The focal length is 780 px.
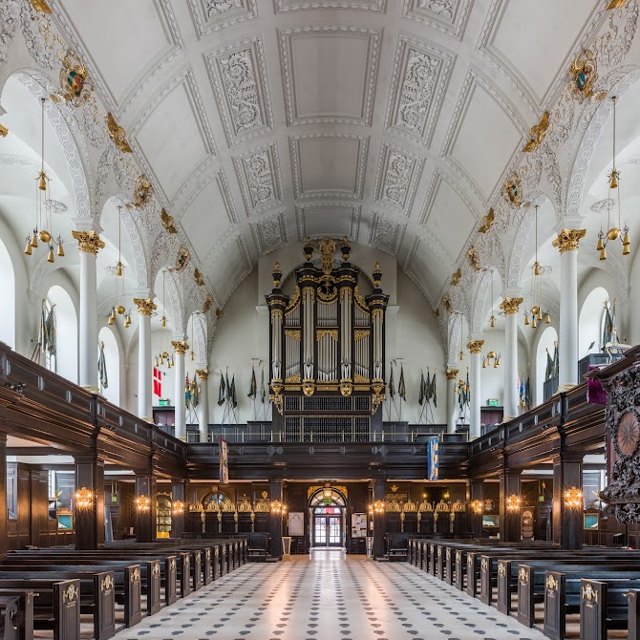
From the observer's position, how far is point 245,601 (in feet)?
47.7

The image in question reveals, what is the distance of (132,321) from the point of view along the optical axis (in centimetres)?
3272

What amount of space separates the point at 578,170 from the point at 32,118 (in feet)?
36.4

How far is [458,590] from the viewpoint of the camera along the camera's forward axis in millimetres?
15980

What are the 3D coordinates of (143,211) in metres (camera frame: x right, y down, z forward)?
(-4.65, -2.85, 20.75)

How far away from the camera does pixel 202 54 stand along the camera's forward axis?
712 inches

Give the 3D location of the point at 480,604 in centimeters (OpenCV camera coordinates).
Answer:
(290, 511, 1388)

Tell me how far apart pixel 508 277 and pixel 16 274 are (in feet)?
45.8

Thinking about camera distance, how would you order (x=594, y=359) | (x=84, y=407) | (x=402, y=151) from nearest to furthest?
(x=84, y=407) → (x=594, y=359) → (x=402, y=151)

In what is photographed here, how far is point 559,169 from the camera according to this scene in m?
16.7

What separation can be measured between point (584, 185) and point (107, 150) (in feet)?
33.9

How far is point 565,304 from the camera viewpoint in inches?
666

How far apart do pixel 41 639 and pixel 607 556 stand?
923 cm

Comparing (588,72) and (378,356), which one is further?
(378,356)

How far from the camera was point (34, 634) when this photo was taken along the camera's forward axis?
11103 mm

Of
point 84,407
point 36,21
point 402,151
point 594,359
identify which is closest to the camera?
point 36,21

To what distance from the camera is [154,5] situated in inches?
616

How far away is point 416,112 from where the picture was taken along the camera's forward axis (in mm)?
21204

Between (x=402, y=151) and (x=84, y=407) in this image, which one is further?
(x=402, y=151)

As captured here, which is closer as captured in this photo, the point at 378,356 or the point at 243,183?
the point at 243,183

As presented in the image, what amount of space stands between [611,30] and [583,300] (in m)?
14.4

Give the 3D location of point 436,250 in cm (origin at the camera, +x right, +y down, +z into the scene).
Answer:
(418, -249, 2822)

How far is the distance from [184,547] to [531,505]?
15.5 m
